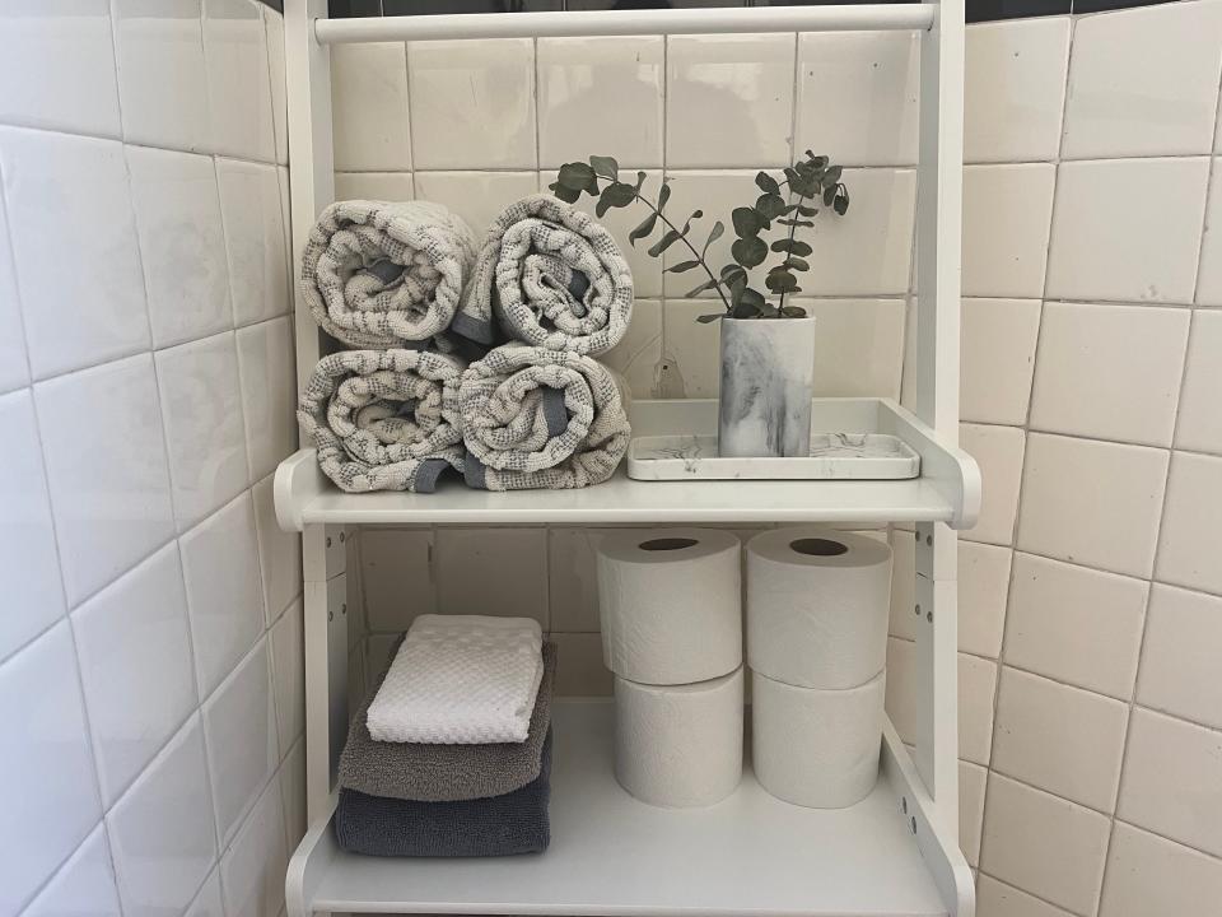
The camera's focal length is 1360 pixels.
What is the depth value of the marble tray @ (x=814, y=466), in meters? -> 0.979 m
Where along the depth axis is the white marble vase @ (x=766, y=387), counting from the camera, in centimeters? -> 97.4 cm
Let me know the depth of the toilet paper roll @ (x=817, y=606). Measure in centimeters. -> 101.3 cm
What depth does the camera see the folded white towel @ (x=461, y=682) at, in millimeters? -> 1002 mm
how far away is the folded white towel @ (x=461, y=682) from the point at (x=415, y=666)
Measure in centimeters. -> 4.1 cm
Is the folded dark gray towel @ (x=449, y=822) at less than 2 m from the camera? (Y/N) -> Y
